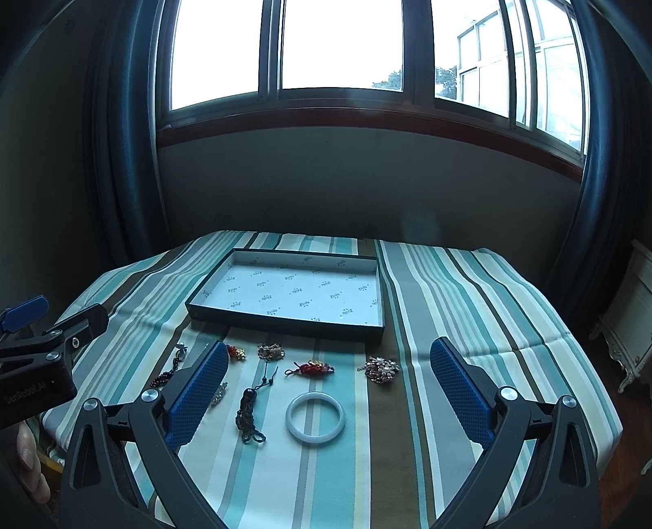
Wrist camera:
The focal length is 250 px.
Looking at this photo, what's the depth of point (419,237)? 36.5in
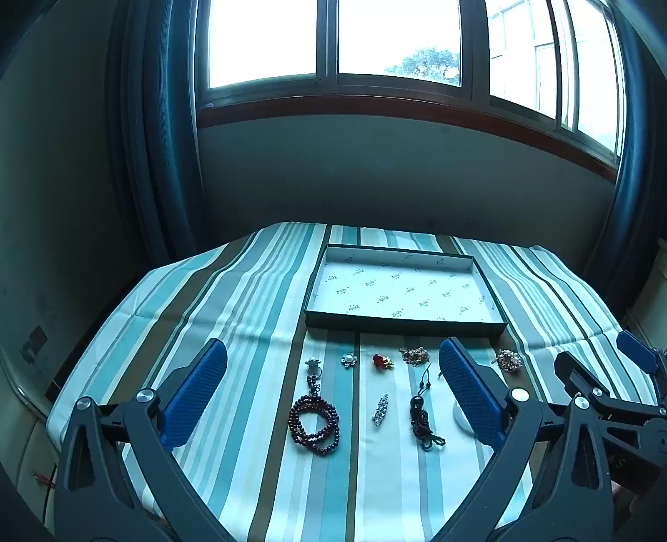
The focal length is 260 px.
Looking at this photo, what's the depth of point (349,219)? 37.1in
